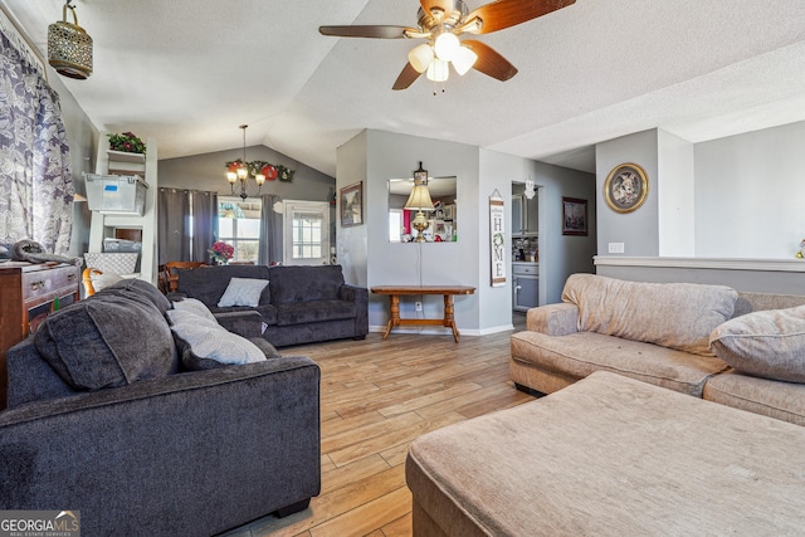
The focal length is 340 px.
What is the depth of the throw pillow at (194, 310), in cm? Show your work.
Opposite edges: (171, 302), (215, 318)
Physical span ≈ 28.8 cm
Span in the image = sqrt((215 - 171)^2 + (318 - 302)^2) = 47 px
Depth = focal length * physical span / span in the image = 340 * 28.8 / 47 = 208.3 cm
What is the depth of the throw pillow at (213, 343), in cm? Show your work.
Opposite edges: (171, 329), (266, 359)
Physical span ≈ 39.3 cm
Span in the image = sqrt((266 - 171)^2 + (359 - 329)^2) = 100 px
Depth = focal length * physical span / span in the image = 340 * 39.3 / 100 = 133.6 cm
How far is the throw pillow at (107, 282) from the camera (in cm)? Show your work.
Opposite edges: (93, 290), (122, 277)
Physical span ≈ 23.7 cm
Span in the image = sqrt((122 - 93)^2 + (290 - 277)^2) = 32 px
Depth = focal length * physical span / span in the image = 340 * 23.7 / 32 = 251.8 cm
